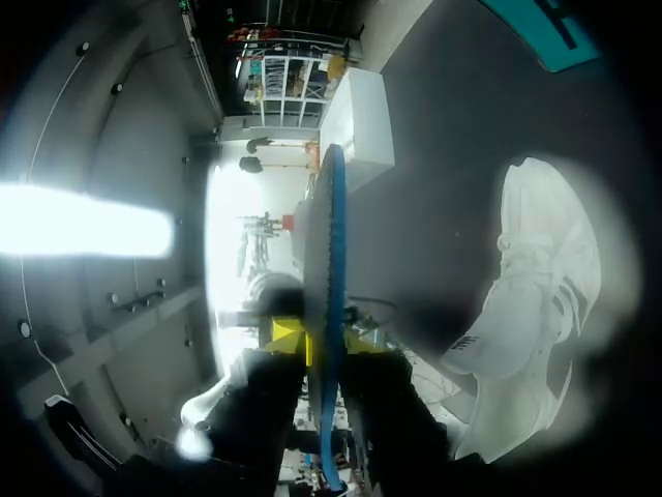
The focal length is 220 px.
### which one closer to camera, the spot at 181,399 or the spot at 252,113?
The spot at 181,399

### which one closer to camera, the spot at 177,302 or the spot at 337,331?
The spot at 337,331

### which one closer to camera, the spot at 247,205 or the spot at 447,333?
The spot at 447,333

